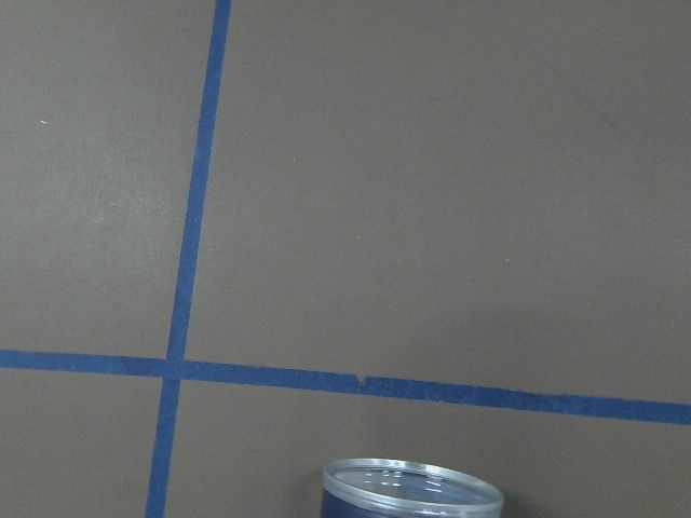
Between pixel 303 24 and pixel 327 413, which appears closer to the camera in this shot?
pixel 327 413

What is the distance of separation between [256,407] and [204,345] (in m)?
0.043

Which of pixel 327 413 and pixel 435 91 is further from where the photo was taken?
pixel 435 91

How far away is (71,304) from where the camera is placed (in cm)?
28.1

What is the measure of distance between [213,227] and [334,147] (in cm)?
8.2

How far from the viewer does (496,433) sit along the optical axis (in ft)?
0.811

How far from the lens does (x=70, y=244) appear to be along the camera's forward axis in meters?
0.289

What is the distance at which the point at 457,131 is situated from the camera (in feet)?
0.921

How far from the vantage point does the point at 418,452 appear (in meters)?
0.249

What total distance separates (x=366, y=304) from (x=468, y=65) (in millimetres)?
149

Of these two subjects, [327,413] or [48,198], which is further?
[48,198]

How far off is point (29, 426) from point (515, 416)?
0.256 m

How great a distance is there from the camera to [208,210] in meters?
0.285

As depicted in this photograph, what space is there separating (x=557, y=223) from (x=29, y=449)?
30.7 centimetres

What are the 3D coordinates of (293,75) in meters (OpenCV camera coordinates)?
(-0.031, -0.110, 0.297)

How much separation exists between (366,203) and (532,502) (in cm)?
17.1

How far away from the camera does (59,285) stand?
0.933ft

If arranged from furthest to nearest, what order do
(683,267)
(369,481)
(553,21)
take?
(553,21) > (683,267) > (369,481)

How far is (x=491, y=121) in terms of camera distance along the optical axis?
0.280 metres

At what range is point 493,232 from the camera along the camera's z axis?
268mm

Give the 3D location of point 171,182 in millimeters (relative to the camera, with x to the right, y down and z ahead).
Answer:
(-101, -45, 290)

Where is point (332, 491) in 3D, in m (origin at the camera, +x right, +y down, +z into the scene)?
(-0.005, 0.091, 0.198)

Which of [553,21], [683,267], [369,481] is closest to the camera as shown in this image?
[369,481]
